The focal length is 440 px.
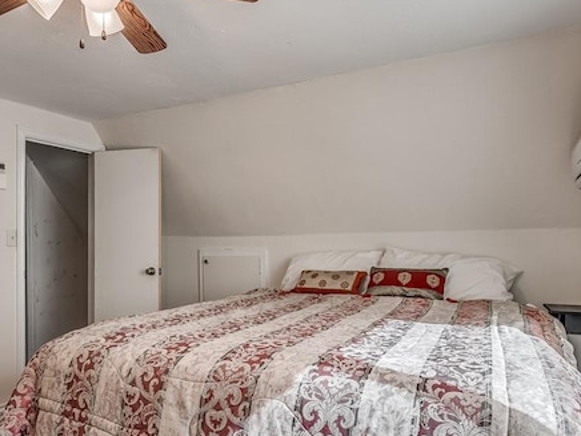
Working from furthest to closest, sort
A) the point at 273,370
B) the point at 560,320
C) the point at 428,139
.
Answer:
the point at 428,139, the point at 560,320, the point at 273,370

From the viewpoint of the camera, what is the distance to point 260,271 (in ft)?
12.1

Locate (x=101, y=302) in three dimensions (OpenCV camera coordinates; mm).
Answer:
(-1571, 702, 3527)

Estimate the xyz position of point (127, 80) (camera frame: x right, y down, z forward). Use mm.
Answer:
(-1003, -834, 2694)

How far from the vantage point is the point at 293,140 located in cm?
309

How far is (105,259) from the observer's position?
11.6 feet

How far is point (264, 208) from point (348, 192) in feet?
2.39

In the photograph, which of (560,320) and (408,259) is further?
(408,259)

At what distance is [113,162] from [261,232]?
4.42 ft

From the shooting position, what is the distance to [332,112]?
2859 millimetres

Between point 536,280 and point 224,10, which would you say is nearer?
point 224,10

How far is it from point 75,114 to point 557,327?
3.43 m

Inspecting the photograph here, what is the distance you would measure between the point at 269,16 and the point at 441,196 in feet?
5.57

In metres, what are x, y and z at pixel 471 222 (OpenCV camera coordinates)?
(1.24, 0.04, 3.05)

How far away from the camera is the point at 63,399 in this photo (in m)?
1.46

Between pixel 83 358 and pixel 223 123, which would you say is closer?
pixel 83 358

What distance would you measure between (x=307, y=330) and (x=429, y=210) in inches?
68.4

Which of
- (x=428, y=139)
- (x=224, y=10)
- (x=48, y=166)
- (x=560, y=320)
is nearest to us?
(x=224, y=10)

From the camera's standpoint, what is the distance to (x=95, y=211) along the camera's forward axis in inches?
142

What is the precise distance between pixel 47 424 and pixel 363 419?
1.14 meters

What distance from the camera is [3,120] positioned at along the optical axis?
293 cm

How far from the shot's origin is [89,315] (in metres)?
3.66

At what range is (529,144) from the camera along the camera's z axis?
2.66 meters
